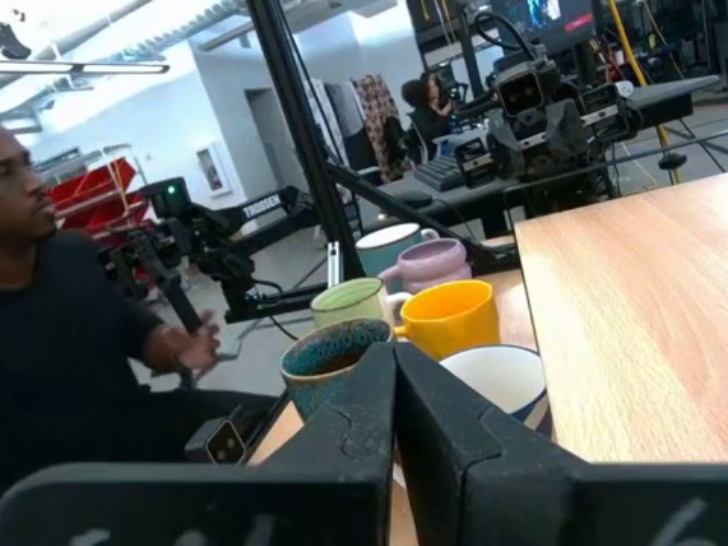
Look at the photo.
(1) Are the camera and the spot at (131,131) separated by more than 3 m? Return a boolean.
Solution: true
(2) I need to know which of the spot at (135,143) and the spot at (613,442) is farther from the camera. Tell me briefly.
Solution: The more distant is the spot at (135,143).
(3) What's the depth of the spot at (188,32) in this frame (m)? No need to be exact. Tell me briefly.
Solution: Somewhere near 4.3 m.
